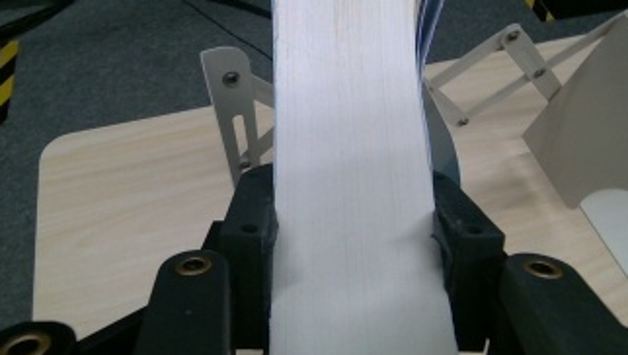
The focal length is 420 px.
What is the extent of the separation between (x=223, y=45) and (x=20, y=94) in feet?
1.943

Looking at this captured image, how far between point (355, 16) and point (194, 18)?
4.592 ft

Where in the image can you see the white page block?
[352,139]

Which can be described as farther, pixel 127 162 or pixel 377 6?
pixel 127 162

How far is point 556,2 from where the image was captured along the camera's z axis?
1.409 m

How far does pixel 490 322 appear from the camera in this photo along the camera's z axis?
79 millimetres

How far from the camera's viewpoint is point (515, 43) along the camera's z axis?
0.265 meters

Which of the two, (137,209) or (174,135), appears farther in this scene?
(174,135)

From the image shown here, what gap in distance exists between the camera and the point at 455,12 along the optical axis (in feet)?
4.590

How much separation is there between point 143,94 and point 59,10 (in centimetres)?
47.9

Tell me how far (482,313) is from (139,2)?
5.112 feet

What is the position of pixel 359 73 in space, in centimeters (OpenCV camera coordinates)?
(1.0, -2.3, 9.6)

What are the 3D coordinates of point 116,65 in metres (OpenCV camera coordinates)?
(-0.590, -0.334, 1.244)

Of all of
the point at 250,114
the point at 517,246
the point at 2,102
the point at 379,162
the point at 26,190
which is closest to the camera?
the point at 379,162

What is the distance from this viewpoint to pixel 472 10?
1409mm

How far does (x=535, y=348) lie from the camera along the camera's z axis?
0.061 m

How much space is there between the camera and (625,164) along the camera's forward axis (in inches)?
11.18

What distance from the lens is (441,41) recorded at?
1327mm
